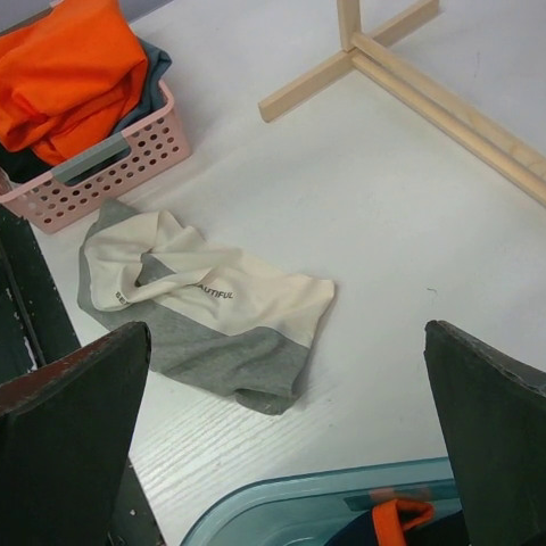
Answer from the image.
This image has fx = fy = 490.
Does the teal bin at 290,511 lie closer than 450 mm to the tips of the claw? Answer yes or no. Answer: yes
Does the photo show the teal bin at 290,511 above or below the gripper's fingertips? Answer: below
